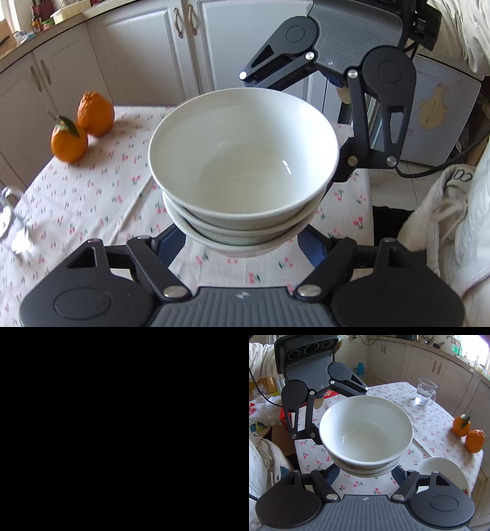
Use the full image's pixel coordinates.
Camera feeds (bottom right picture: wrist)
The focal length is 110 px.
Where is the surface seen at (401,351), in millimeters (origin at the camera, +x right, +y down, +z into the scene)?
(435, -1073, 1011)

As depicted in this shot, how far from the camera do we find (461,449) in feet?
0.937

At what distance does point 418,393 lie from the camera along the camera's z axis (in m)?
0.404

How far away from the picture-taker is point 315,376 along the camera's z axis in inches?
5.44

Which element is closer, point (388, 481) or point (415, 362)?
point (388, 481)

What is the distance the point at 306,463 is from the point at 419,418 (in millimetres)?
373

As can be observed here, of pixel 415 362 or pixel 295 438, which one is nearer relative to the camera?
pixel 295 438

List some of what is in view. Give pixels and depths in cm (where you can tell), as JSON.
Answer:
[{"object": "white plate", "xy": [443, 470], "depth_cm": 21.6}, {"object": "glass pitcher", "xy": [426, 392]}]

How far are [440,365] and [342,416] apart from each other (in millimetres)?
1184

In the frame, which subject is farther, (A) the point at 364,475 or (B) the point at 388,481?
(B) the point at 388,481

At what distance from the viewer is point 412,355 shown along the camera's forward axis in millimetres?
933

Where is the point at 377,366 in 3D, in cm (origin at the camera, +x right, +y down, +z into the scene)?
(18.8, -113.1, 150.0)

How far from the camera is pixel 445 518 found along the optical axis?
0.032 metres

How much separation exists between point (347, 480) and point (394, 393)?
1.322 feet

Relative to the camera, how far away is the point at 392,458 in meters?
0.091

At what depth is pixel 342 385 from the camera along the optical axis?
0.547ft

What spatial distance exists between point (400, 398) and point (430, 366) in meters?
0.885

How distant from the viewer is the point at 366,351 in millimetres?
1447
